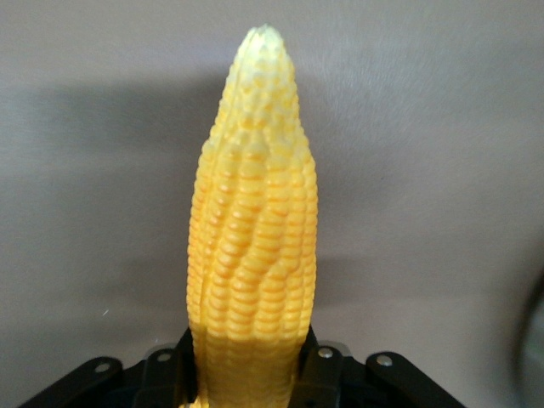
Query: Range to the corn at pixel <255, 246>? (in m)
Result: approx. 0.099 m
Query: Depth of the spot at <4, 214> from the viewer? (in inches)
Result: approx. 6.8 in
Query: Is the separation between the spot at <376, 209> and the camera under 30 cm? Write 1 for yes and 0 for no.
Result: 1
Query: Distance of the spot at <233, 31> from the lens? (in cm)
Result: approx. 14.8 cm
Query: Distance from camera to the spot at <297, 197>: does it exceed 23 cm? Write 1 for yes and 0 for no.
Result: 0
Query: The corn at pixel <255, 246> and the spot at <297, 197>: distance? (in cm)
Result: approx. 1.9 cm
